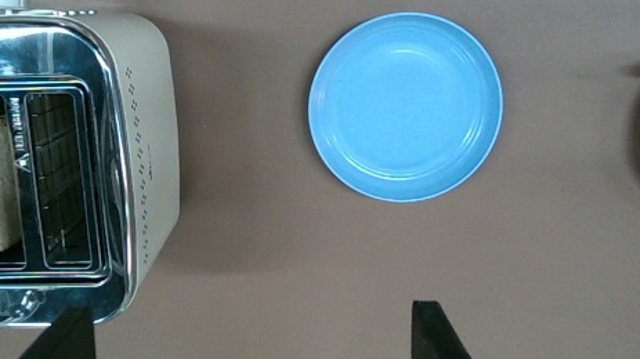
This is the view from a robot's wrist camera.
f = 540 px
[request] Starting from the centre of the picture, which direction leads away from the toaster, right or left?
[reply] Right
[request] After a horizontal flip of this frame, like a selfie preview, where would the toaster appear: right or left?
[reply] Right
